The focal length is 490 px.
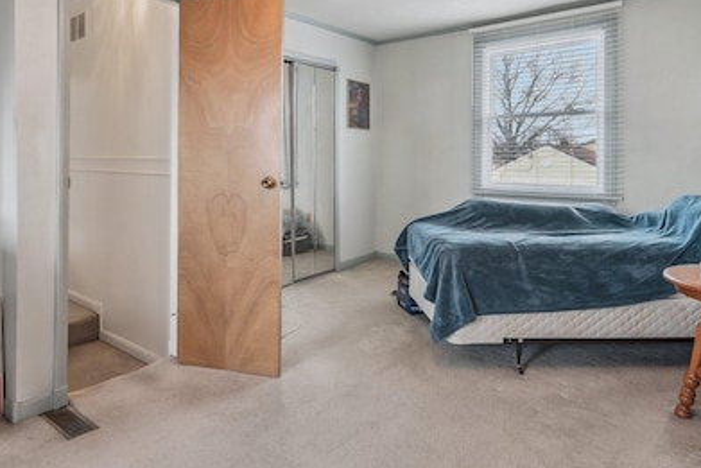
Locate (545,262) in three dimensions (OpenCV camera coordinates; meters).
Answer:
(1.06, 0.14, 2.83)

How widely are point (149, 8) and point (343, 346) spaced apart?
2389 mm

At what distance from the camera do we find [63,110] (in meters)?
2.13

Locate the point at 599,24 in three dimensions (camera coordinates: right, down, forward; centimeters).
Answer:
(204, -174, 403)

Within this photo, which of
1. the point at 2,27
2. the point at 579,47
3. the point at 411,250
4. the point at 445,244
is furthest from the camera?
the point at 579,47

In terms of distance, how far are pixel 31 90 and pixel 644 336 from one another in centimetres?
334

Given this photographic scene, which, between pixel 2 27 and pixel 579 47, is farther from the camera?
pixel 579 47

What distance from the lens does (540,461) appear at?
2027mm

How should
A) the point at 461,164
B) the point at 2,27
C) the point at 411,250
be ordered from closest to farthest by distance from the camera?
1. the point at 2,27
2. the point at 411,250
3. the point at 461,164

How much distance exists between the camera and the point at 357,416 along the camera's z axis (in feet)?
7.52

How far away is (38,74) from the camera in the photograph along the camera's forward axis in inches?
79.6

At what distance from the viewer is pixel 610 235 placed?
3.24 metres

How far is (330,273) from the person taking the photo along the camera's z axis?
16.3ft

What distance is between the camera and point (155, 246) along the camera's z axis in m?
2.93

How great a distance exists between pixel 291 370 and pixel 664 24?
374 cm

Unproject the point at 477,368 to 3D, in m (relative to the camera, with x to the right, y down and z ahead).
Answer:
(0.69, 0.72, 2.86)

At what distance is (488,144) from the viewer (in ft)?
15.6

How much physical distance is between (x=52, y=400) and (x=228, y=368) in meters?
0.84

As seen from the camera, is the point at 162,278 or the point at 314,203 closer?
the point at 162,278

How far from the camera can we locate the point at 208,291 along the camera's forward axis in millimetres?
2678

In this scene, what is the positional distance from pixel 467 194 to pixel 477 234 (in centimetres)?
165

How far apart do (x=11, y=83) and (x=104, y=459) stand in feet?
5.25

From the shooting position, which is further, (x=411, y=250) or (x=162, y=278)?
(x=411, y=250)
